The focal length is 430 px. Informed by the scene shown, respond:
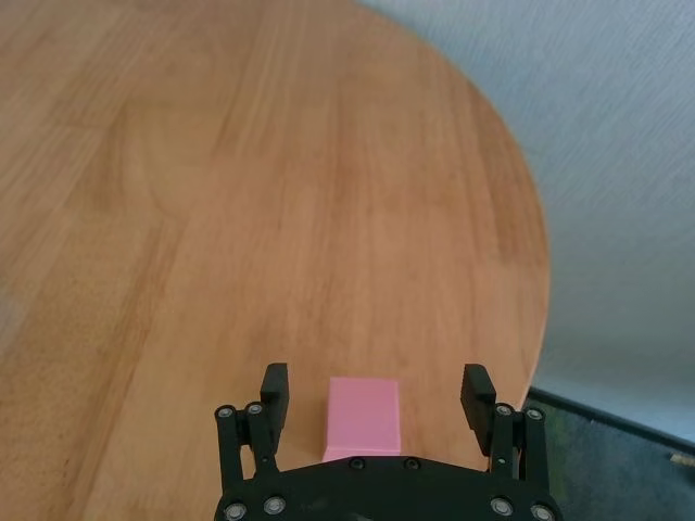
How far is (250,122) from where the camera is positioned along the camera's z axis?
1.055 feet

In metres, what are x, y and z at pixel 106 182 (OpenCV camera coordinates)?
(-0.155, -0.051, 0.273)

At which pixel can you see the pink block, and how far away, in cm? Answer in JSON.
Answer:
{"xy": [366, 415], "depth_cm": 17.9}

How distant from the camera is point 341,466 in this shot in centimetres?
10.6

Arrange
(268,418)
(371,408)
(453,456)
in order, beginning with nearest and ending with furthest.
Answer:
(268,418) → (371,408) → (453,456)

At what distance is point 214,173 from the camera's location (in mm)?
288

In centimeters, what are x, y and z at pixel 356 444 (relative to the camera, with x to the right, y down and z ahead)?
(0.4, 7.3, 17.2)

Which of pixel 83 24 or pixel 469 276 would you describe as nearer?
pixel 469 276

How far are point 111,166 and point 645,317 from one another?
791mm

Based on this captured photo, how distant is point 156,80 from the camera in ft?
1.11

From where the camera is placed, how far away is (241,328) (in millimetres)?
227

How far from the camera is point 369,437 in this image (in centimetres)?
17.4

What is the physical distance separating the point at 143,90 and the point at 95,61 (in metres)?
0.06

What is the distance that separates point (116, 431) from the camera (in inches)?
7.57

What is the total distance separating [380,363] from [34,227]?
21.5cm

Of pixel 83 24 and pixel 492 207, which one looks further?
pixel 83 24

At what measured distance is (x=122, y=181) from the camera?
0.28 m

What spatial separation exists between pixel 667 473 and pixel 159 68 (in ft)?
4.32
